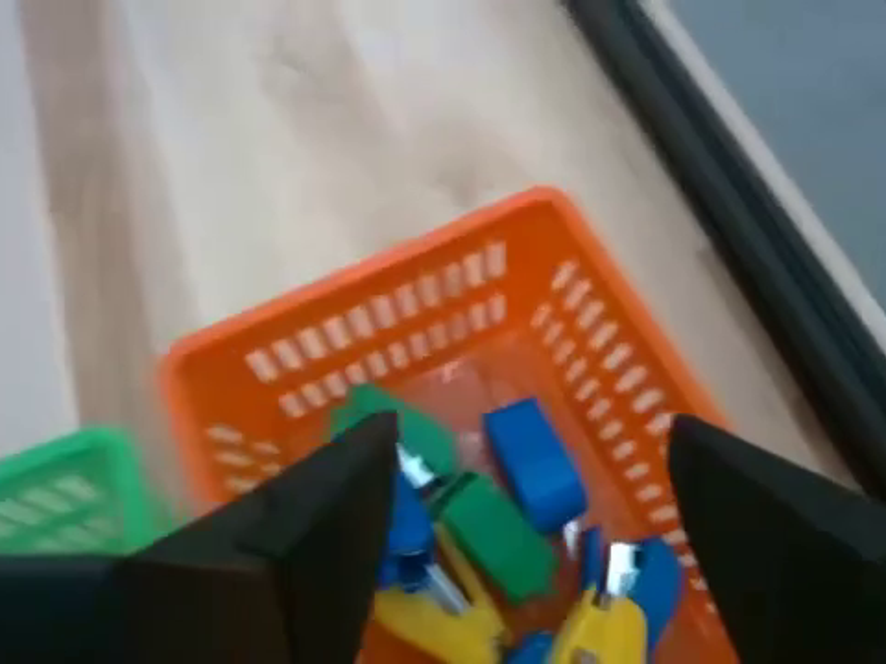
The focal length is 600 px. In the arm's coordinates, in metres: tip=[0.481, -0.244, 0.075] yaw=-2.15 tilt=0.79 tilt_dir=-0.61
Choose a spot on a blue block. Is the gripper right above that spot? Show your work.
Blue block: pixel (525, 441)
Going straight down, the gripper lands at: (509, 499)
Error right in the image ≈ 0.005 m
Error up in the image ≈ 0.016 m
Image right, in the arm's axes = (cos(yaw), sin(yaw)) = (cos(-2.15), sin(-2.15)) = (-0.547, -0.837)
Image up, in the arm's axes = (-sin(yaw), cos(yaw)) = (0.837, -0.547)
Move = error right * image right + error up * image up = 0.005 * (-0.547, -0.837) + 0.016 * (0.837, -0.547) = (0.011, -0.013) m
Target = tip + move = (0.481, -0.244) + (0.011, -0.013) = (0.492, -0.257) m
Distance to move = sqrt(0.011^2 + (-0.013)^2) = 0.017 m
Lined up (within 0.02 m)? 0.017 < 0.02, so yes
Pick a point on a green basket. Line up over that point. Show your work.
Green basket: pixel (61, 498)
Going straight down, the gripper lands at: (509, 499)
Error right in the image ≈ -0.111 m
Error up in the image ≈ -0.003 m
Image right, in the arm's axes = (cos(yaw), sin(yaw)) = (cos(-2.15), sin(-2.15)) = (-0.547, -0.837)
Image up, in the arm's axes = (-sin(yaw), cos(yaw)) = (0.837, -0.547)
Move = error right * image right + error up * image up = -0.111 * (-0.547, -0.837) + (-0.003) * (0.837, -0.547) = (0.058, 0.095) m
Target = tip + move = (0.481, -0.244) + (0.058, 0.095) = (0.539, -0.149) m
Distance to move = sqrt(0.058^2 + 0.095^2) = 0.111 m
Lined up to begin with (within 0.02 m)? 0.111 >= 0.02, so no
